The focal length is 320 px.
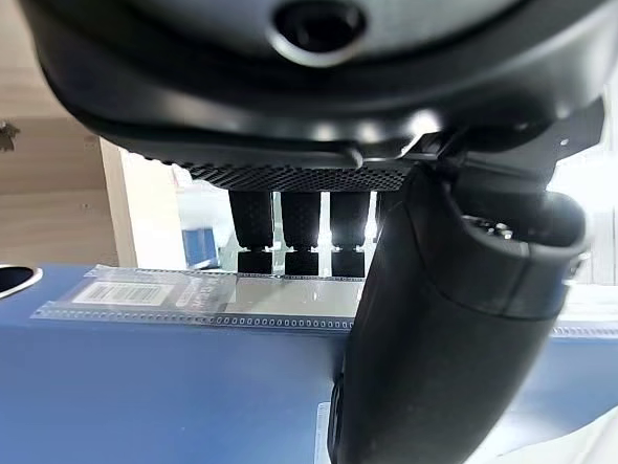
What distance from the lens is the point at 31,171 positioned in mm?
397

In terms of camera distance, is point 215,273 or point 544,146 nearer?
point 544,146

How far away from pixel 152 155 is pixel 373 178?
55mm

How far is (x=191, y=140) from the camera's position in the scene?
0.064 m

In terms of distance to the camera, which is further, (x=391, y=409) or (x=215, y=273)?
(x=215, y=273)

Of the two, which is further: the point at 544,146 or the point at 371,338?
the point at 371,338

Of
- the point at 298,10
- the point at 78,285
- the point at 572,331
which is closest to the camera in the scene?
the point at 298,10

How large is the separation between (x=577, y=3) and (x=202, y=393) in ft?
0.432

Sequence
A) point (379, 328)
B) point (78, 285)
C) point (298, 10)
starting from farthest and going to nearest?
point (78, 285)
point (379, 328)
point (298, 10)

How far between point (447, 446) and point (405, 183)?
0.063m

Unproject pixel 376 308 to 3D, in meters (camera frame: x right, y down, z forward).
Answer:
(0.015, 0.017, 0.071)

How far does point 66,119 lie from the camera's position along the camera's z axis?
319mm

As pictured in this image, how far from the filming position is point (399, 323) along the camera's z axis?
0.064 metres

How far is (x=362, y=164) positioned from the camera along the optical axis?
0.235 feet

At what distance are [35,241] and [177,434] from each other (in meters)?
0.458

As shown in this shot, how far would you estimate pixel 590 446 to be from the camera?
109 mm

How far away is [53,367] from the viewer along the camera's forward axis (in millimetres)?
113

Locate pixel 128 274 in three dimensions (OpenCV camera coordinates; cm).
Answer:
(-6.7, 1.6, 12.5)

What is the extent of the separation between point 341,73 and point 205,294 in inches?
3.40

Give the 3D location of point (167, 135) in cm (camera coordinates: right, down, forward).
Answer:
(-2.7, -1.8, 6.4)

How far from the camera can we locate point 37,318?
10.7 cm

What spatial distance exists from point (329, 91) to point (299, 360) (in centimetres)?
7.7

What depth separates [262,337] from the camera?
9.7 cm
